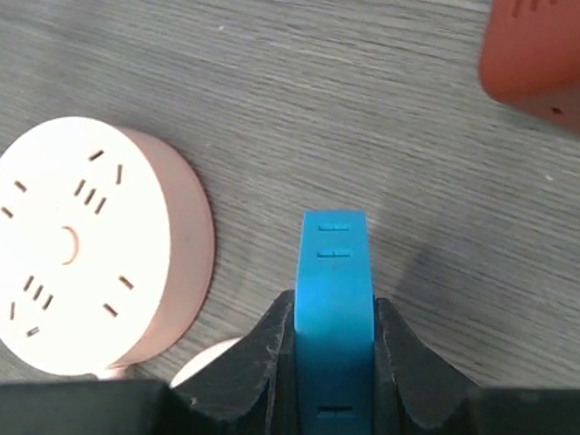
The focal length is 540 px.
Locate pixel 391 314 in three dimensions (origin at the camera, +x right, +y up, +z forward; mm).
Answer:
(24, -23, 126)

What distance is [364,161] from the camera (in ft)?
0.646

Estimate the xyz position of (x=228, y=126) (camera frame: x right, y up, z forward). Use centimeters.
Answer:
(-2.4, 3.7, 22.5)

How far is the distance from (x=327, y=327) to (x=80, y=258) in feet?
0.444

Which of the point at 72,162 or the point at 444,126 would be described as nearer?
the point at 444,126

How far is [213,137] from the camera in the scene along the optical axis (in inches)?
8.97

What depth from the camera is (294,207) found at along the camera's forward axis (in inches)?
8.16

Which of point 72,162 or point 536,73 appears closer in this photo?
point 536,73

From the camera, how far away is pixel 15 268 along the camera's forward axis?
0.227 metres

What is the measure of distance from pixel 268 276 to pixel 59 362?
0.086m

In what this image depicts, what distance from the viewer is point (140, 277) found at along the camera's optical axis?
199 millimetres

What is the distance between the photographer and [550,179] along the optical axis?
167 millimetres

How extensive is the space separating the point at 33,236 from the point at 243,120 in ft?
0.312

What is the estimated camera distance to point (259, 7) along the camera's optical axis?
0.740 feet

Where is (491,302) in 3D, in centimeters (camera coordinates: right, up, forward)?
(6.7, -2.8, 17.1)

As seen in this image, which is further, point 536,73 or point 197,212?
point 197,212

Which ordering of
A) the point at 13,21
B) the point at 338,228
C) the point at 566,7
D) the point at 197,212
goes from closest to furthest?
the point at 566,7
the point at 338,228
the point at 197,212
the point at 13,21

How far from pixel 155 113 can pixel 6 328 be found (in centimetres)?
10.7

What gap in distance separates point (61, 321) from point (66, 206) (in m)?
0.044

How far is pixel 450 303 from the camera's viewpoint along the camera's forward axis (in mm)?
177

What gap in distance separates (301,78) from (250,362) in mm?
142

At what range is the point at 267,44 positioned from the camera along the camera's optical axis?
22.1 centimetres

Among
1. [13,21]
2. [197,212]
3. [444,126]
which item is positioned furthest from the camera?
[13,21]
